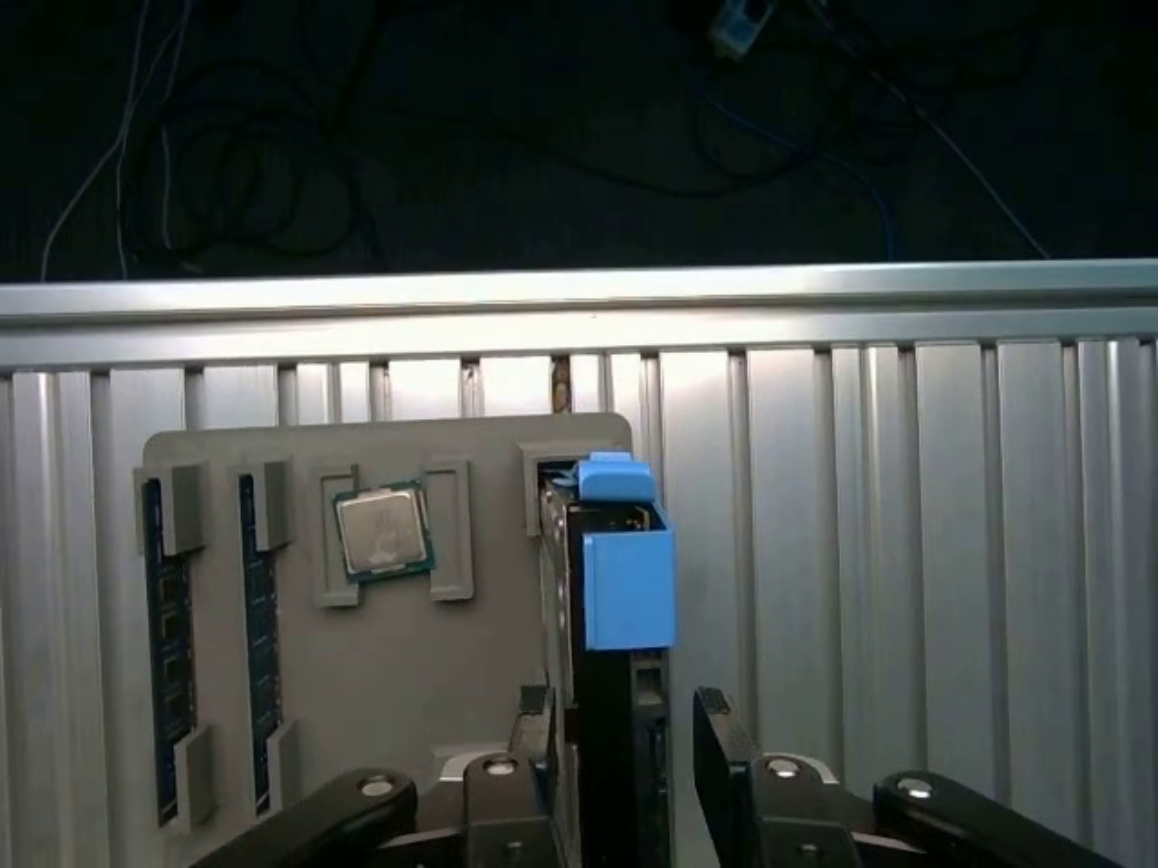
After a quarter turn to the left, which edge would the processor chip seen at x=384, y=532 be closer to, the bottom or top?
bottom
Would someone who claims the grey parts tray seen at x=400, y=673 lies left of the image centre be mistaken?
no
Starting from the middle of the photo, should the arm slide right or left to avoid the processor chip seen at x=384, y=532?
right
